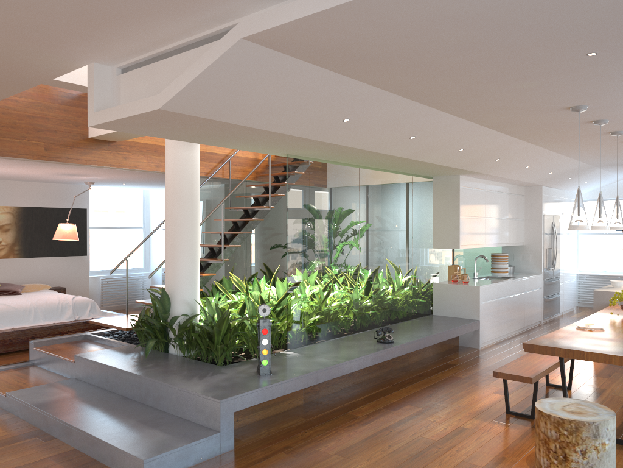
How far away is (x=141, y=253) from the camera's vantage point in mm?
10932

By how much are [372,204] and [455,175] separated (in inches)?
61.8

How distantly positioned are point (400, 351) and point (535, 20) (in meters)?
3.66

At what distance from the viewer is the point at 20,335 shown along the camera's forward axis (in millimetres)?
6774

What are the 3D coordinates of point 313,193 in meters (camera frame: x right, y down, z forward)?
(0.02, -0.41, 5.50)

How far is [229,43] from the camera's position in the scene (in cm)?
286

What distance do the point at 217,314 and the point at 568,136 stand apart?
13.3ft

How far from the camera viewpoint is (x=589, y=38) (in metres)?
2.79

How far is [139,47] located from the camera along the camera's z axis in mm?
3465

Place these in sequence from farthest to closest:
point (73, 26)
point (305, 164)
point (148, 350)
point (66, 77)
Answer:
point (305, 164)
point (148, 350)
point (66, 77)
point (73, 26)

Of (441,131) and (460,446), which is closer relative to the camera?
(460,446)

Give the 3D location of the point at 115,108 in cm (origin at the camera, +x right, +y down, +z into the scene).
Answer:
(-130, -83, 359)

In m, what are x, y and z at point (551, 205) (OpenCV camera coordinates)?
(4.12, -0.49, 9.25)

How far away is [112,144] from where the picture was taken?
6.31 m

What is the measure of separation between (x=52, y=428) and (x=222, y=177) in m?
4.26

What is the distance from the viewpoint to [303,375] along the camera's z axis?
14.3 feet

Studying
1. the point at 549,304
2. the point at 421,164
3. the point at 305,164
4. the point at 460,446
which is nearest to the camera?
the point at 460,446

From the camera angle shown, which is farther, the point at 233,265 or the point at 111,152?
the point at 233,265

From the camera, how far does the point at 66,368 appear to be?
5156 millimetres

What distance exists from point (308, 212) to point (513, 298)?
4058 mm

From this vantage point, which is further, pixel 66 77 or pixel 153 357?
pixel 153 357

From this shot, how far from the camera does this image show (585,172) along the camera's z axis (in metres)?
8.71

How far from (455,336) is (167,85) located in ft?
14.9
